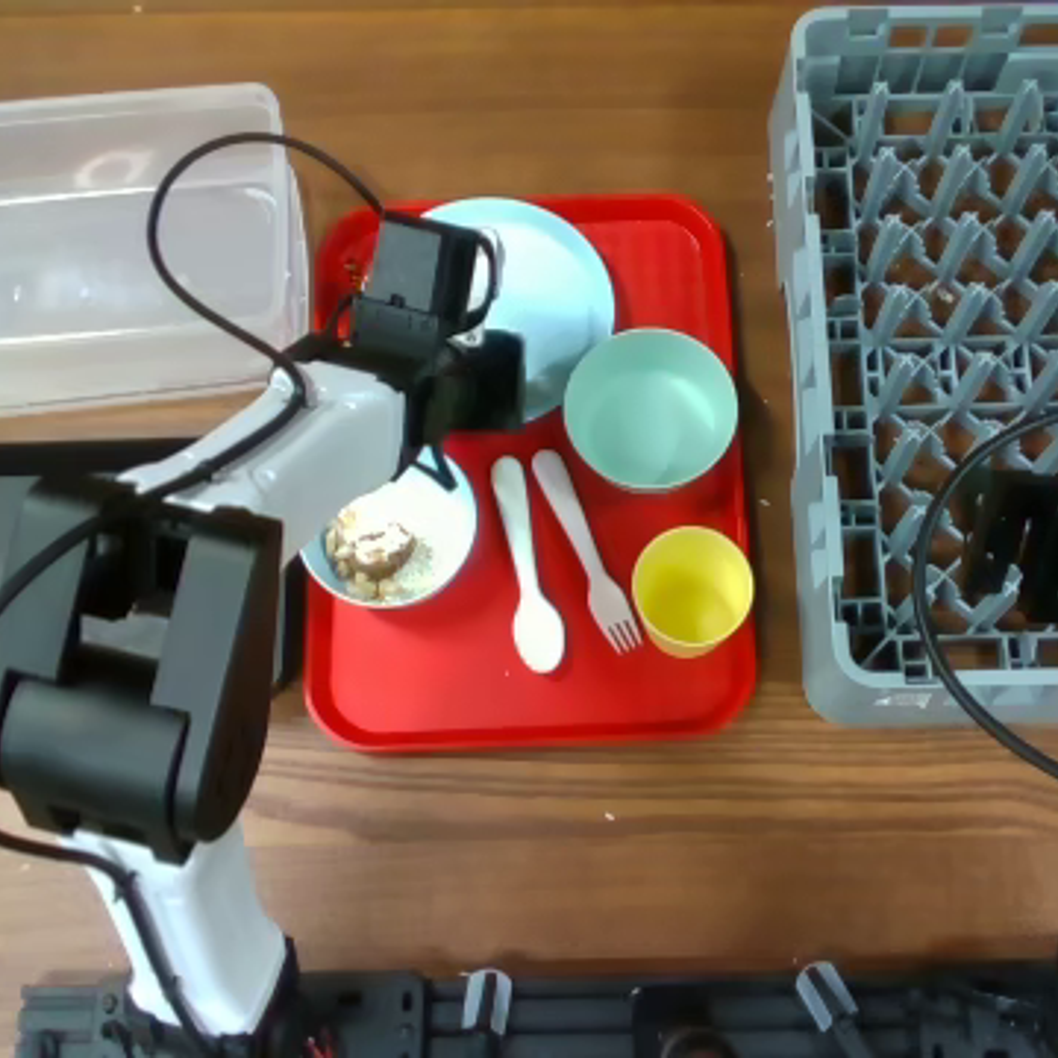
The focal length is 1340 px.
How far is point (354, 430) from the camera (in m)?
0.621
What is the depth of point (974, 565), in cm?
65.8
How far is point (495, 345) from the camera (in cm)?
84.9
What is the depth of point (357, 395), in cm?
63.7
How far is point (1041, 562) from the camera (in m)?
0.631
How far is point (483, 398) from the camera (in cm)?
85.6
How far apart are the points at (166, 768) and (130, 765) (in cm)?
1.3
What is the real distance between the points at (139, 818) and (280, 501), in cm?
13.4
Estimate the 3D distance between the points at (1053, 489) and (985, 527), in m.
0.036
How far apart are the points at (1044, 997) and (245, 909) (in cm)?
42.6
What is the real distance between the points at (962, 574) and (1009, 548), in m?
0.027
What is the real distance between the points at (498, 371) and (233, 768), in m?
0.401
